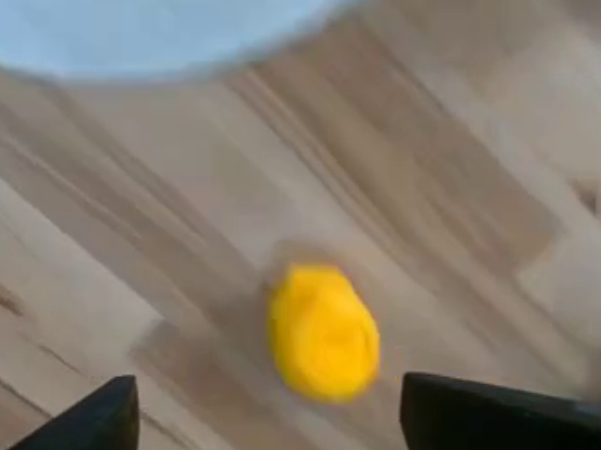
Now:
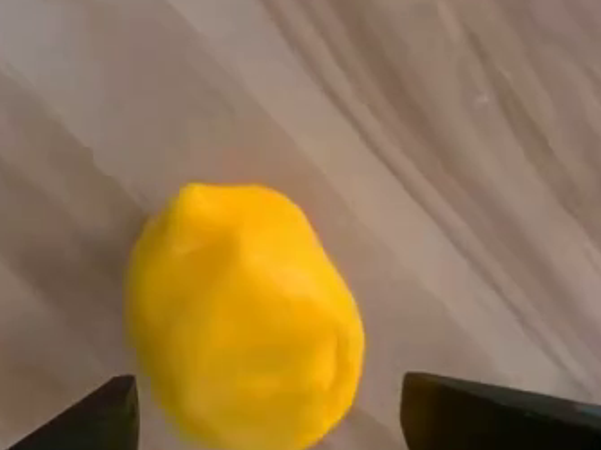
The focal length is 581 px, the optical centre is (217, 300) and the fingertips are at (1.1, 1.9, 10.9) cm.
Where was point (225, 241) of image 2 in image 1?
[311, 291]
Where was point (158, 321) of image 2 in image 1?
[283, 327]
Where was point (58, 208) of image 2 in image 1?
[226, 281]
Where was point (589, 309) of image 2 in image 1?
[512, 322]
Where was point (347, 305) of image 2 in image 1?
[368, 317]
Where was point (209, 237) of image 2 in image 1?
[303, 288]
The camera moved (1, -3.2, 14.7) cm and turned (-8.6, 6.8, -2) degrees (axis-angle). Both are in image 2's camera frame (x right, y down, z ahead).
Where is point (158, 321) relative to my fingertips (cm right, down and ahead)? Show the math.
Same point in image 1: (283, 327)
Lens distortion: small
With the camera's turn undone = (283, 327) rotated by (8.6, -6.8, 2) degrees = (214, 241)
Parallax in y = 241 − 321 = -80 px
Pixels from centre = 241 − 300 = -59 px
Depth = (focal length × move down − pixels from centre × move ahead) ÷ parallax = (581 × (-3.2) − (-59) × 14.7) ÷ (-80) = (-1859.2 − (-867.3)) ÷ (-80) = -991.9 ÷ (-80) = 12.4 cm
Right of the camera = (x − centre x) × depth ÷ focal length = (158 − 217) × 12.4 ÷ 581 = -1.3 cm
Down from the camera = (y − centre y) × depth ÷ focal length = (321 − 300) × 12.4 ÷ 581 = 0.4 cm
From the fingertips = (right, down, depth) − fingertips = (-1.3, 0.4, 12.4) − (1.1, 1.9, 10.9) = (-2.4, -1.5, 1.5) cm
Between the fingers? no
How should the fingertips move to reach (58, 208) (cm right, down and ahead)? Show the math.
Same point in image 1: (226, 281)
Lens distortion: small
With the camera's turn undone = (226, 281) rotated by (8.6, -6.8, 2) degrees = (159, 191)
Parallax in x = 159 − 58 = 101 px
Pixels from centre = 159 − 217 = -58 px
Depth = (focal length × move right − pixels from centre × move ahead) ÷ parallax = (581 × 1 − (-58) × 14.7) ÷ 101 = (581 − (-852.6)) ÷ 101 = 1433.6 ÷ 101 = 14.2 cm
Right of the camera = (x − centre x) × depth ÷ focal length = (58 − 217) × 14.2 ÷ 581 = -3.9 cm
Down from the camera = (y − centre y) × depth ÷ focal length = (208 − 300) × 14.2 ÷ 581 = -2.2 cm
From the fingertips = (right, down, depth) − fingertips = (-3.9, -2.2, 14.2) − (1.1, 1.9, 10.9) = (-5.0, -4.1, 3.3) cm
Between the fingers? no
